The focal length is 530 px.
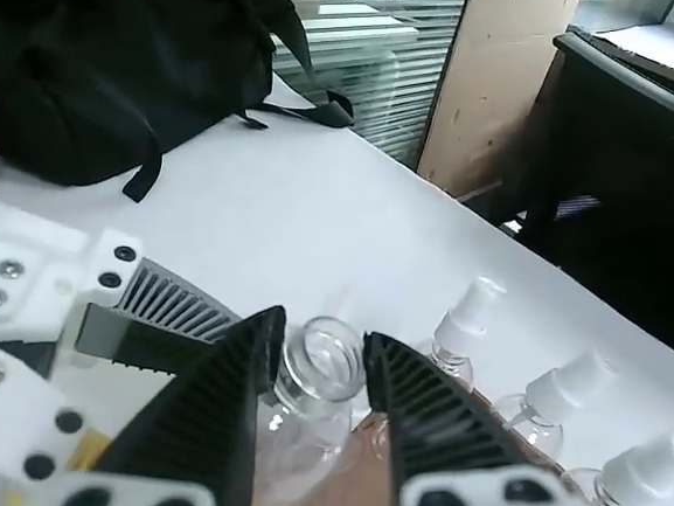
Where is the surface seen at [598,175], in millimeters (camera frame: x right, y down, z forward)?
(302, -89, 603)

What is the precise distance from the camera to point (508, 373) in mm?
409

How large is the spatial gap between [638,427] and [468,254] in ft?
0.65

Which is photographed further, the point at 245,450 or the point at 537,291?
the point at 537,291

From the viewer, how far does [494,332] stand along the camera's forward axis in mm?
437

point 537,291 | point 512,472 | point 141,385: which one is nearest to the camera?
point 512,472

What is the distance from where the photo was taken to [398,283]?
0.46 meters

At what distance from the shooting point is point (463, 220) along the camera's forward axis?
542 mm

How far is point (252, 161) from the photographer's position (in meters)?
0.53

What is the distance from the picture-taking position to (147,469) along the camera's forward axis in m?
0.08

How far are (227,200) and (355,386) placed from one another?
0.38 metres

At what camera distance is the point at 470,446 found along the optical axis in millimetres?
90

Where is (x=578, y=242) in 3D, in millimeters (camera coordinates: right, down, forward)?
(301, -13, 652)

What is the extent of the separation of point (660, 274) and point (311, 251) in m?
0.41

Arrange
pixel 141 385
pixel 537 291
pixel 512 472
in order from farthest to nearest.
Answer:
1. pixel 537 291
2. pixel 141 385
3. pixel 512 472

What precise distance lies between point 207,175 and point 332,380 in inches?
15.97

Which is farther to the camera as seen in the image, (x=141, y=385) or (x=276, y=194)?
(x=276, y=194)

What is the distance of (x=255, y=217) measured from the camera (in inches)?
18.61

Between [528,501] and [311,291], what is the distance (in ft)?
1.16

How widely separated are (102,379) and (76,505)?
285 mm

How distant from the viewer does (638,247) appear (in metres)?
0.60

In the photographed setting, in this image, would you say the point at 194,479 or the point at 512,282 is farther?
the point at 512,282

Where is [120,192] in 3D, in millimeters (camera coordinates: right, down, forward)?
(-187, -53, 463)
